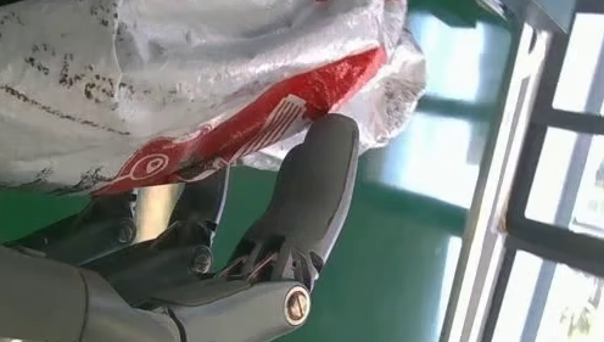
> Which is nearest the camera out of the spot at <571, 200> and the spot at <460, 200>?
The spot at <460, 200>.
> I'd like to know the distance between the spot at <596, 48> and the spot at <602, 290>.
Roughly 108 centimetres.
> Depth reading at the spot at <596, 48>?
Roughly 249 centimetres.
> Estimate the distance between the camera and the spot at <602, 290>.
Roughly 236 centimetres.
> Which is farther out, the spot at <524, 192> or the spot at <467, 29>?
The spot at <524, 192>.
